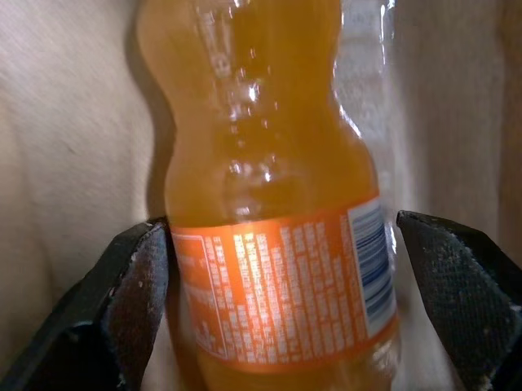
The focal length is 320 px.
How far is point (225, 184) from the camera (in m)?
0.073
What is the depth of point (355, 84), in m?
0.106
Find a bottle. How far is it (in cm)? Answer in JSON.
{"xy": [274, 213], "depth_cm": 6.9}
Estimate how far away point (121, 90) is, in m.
0.090
